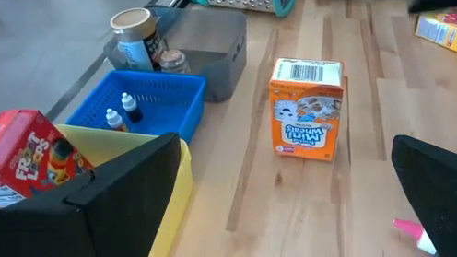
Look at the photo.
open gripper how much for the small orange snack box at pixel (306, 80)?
72 mm
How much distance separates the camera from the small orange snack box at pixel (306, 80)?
289 mm
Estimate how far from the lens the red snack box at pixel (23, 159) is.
269 mm
